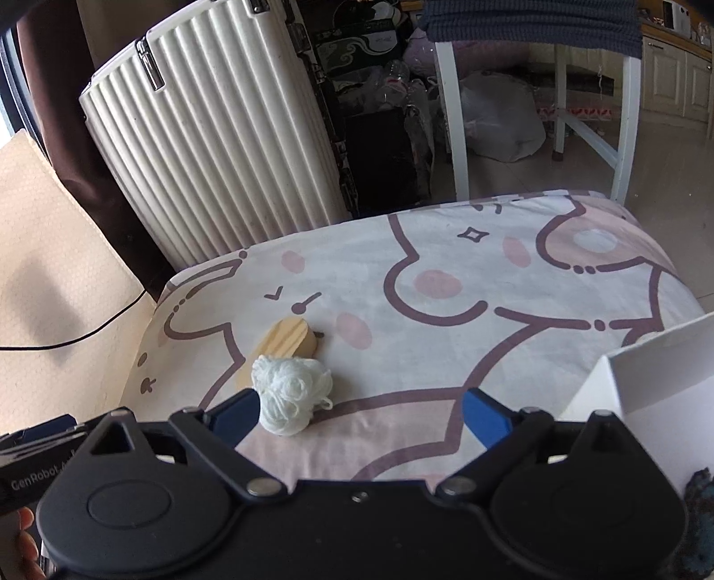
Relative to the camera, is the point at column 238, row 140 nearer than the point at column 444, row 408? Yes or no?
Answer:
no
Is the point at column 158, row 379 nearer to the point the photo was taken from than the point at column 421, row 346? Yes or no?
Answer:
no
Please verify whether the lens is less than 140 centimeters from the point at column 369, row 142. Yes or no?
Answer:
yes
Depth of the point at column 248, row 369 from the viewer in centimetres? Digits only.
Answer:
31.0
